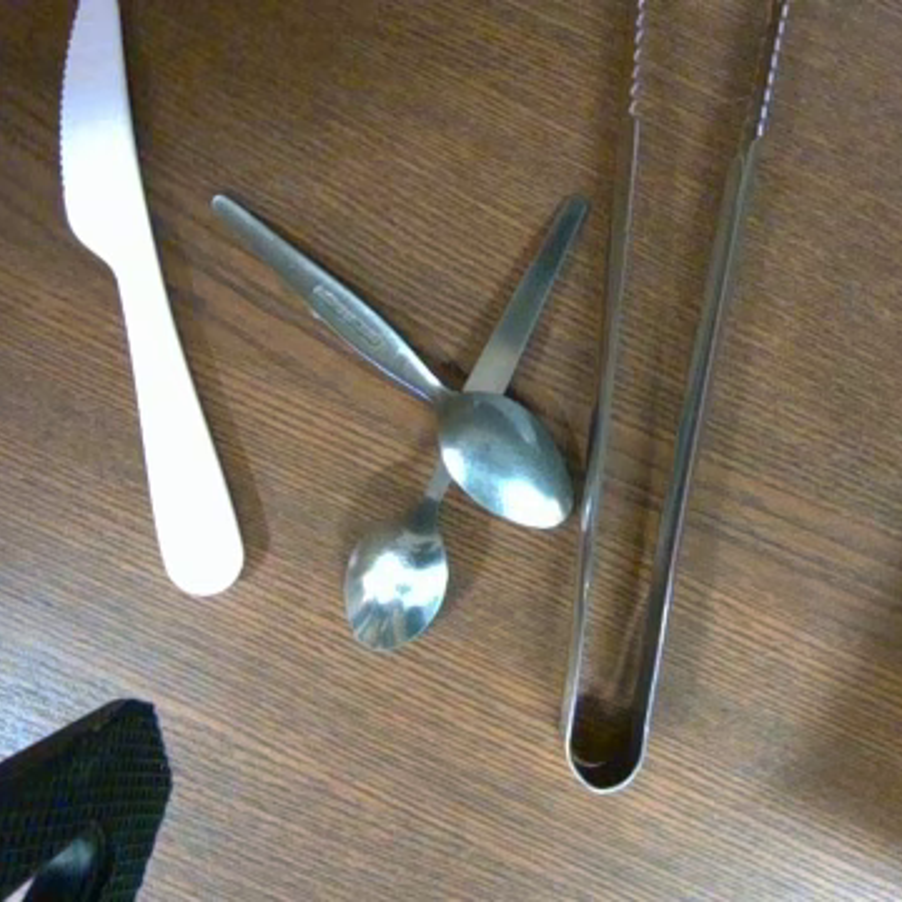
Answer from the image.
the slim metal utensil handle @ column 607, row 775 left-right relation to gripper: Right
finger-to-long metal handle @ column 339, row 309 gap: 16 cm
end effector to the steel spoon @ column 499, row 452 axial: 13 cm
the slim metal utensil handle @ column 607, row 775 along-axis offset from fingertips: 10 cm
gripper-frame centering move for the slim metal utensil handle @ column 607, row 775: 2 cm to the right; 11 cm down
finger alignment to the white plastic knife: 13 cm to the left; 4 cm up
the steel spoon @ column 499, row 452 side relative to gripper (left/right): Left
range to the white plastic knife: 23 cm
